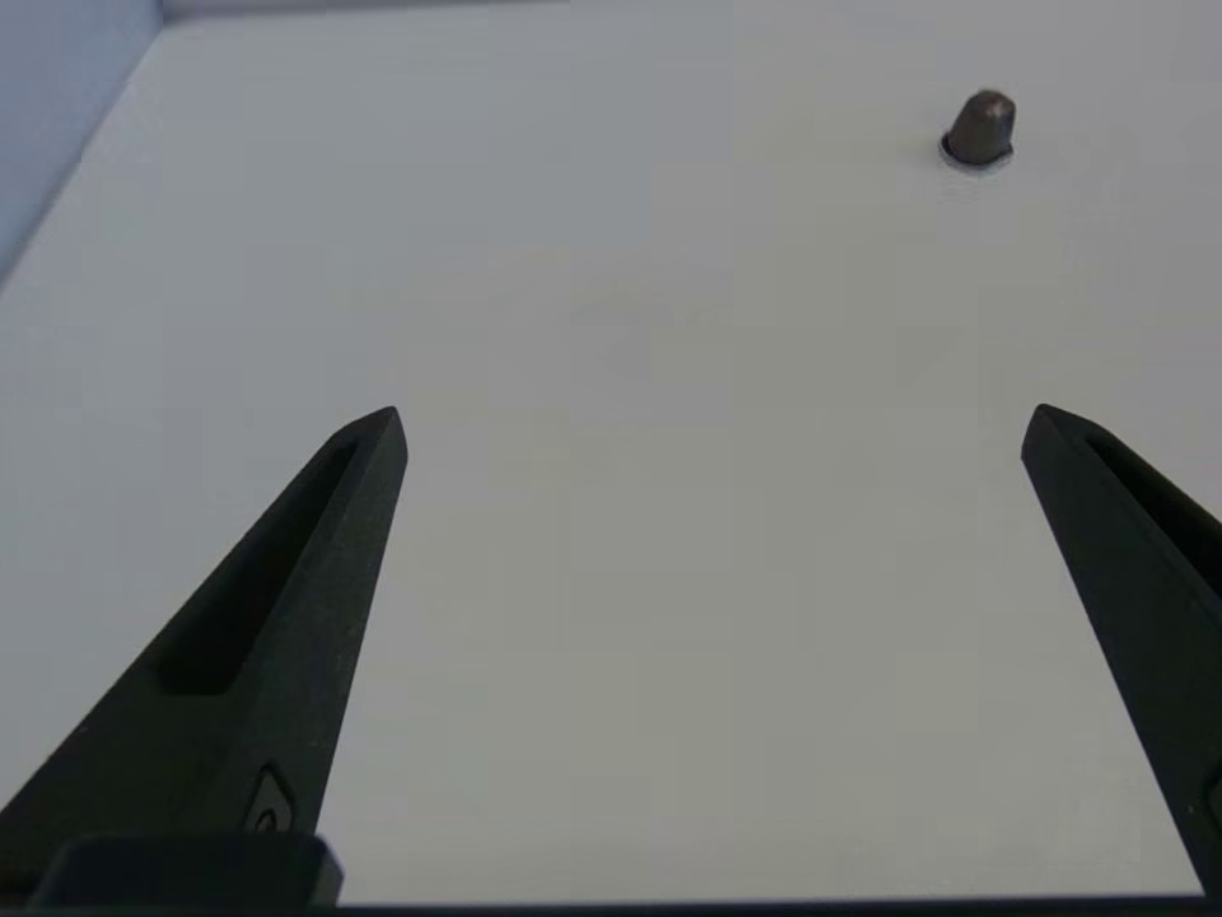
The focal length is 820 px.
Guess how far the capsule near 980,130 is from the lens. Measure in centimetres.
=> I'd say 39.6 centimetres.
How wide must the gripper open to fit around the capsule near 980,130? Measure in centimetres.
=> About 2.9 centimetres, judging by the image.
